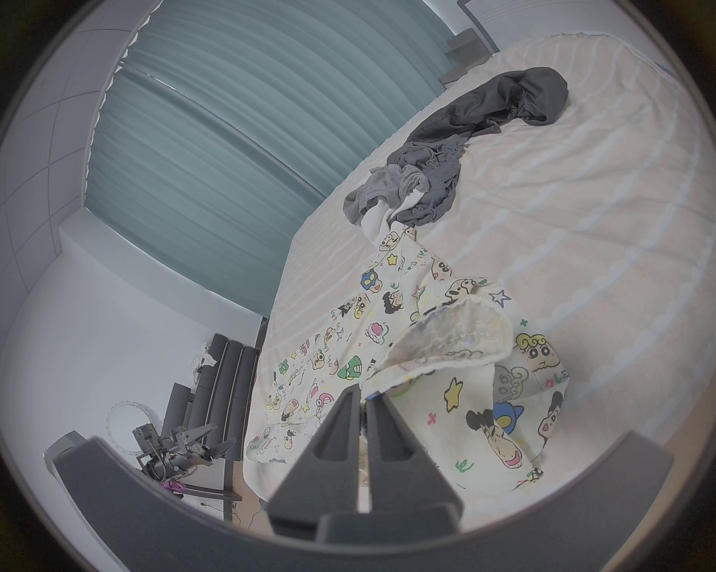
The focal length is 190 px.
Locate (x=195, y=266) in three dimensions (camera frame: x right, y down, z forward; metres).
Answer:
(-1.731, -0.214, 1.667)

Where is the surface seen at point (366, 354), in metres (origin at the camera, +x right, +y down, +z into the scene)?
(0.014, 0.110, 0.300)

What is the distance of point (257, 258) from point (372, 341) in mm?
1829

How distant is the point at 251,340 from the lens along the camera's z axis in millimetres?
2010

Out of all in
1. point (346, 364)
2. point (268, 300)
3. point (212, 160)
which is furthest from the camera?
point (268, 300)

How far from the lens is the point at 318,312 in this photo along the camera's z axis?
513 millimetres

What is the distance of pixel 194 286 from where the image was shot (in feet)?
5.901

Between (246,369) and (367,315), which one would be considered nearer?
(367,315)

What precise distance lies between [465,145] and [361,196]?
0.296m

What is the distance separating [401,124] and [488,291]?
148.6cm

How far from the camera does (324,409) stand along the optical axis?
299 millimetres

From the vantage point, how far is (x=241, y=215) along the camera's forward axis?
1.449 m

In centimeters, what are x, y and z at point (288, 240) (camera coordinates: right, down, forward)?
(-64.0, -42.0, 168.4)

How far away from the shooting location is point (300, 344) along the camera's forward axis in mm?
496

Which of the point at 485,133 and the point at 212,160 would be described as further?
the point at 212,160

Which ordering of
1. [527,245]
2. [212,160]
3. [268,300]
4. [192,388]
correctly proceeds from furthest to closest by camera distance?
[268,300] → [192,388] → [212,160] → [527,245]

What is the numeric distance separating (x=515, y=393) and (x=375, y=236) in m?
0.392

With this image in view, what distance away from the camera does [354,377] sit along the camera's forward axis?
11.66 inches

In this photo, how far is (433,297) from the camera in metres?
0.241

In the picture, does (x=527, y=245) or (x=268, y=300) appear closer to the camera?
(x=527, y=245)

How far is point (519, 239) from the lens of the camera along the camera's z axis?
20.0 cm

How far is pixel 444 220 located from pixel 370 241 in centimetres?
21.3

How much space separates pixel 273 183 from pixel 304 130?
0.454m
